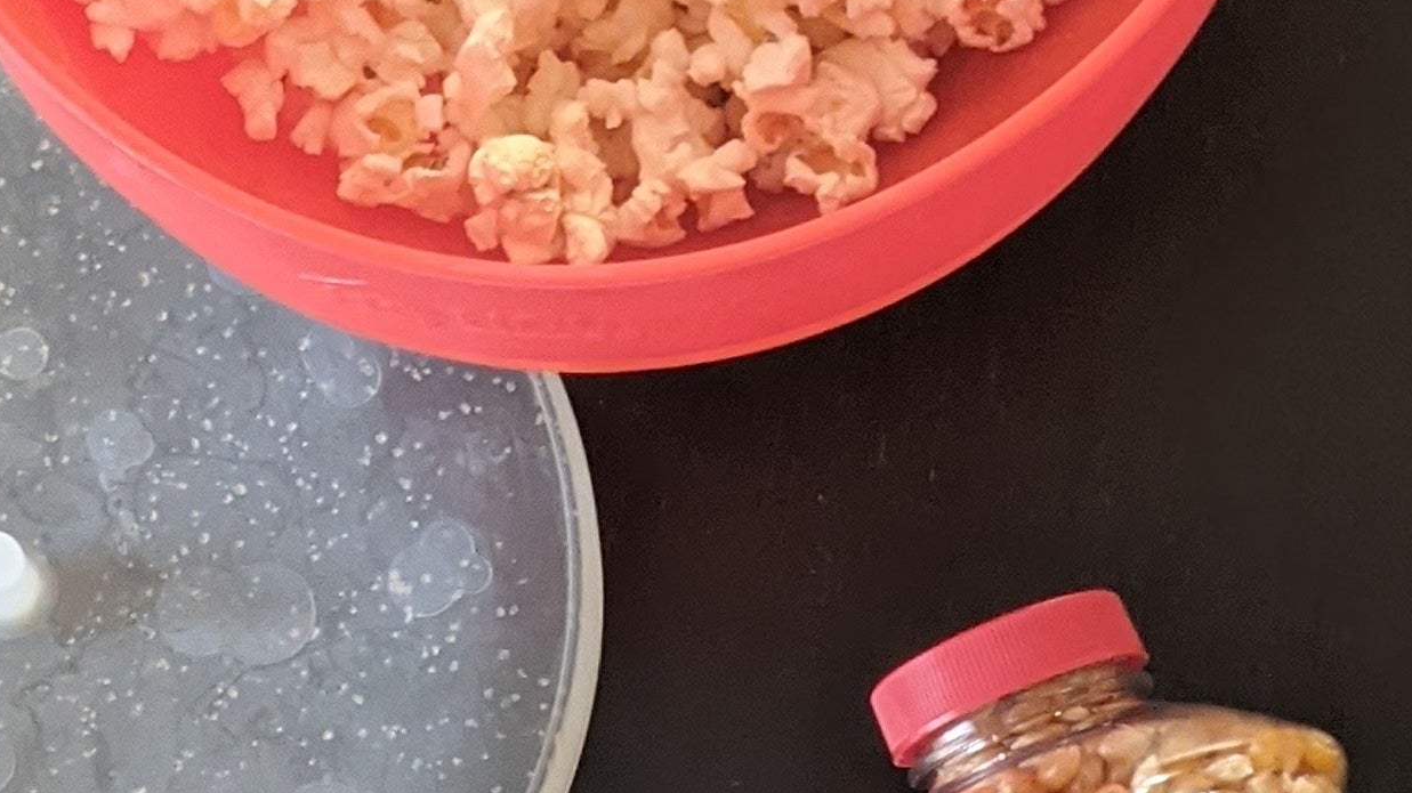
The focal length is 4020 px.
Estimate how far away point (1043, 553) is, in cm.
71.6
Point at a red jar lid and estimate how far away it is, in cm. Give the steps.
Position in the image: (1002, 664)
Edge pixels: (872, 715), (1127, 611)
Apparent span = √((1127 - 872)² + (715 - 611)²) = 275 px
True span ≈ 4.5 cm
Depth = focal length × true span / apparent span = 4020 × 4.5 / 275 = 65.8 cm
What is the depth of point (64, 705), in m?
0.717
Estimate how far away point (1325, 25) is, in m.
0.735
